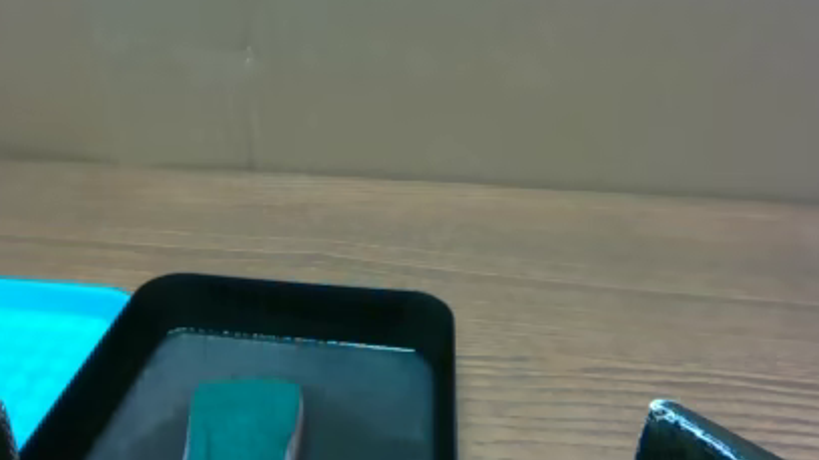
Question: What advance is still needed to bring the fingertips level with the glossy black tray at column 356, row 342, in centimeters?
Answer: 25.3 centimeters

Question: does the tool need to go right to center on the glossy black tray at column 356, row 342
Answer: yes

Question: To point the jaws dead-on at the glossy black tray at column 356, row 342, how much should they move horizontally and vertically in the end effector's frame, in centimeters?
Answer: 1.9 centimeters right, 17.5 centimeters down

